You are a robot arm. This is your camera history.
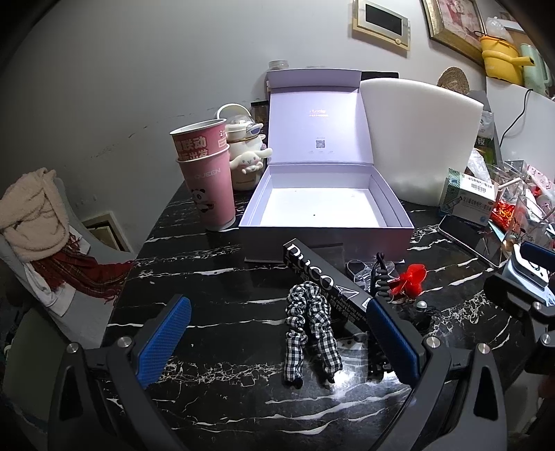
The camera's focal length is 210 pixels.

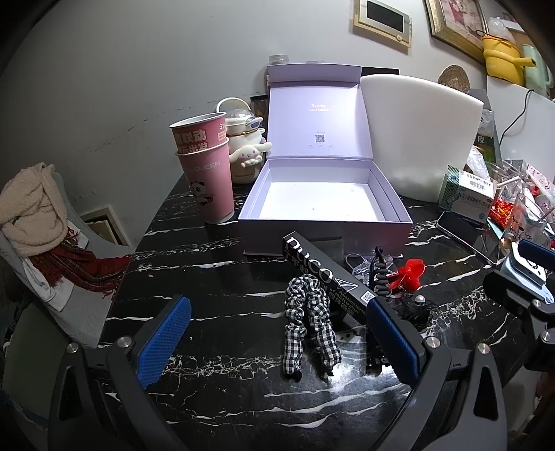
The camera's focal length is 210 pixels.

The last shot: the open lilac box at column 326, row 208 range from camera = 0.360 m.
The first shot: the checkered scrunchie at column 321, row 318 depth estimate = 0.165 m.
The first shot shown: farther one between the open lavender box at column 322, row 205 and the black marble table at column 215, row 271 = The open lavender box.
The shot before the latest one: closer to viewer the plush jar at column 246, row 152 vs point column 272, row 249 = Point column 272, row 249.
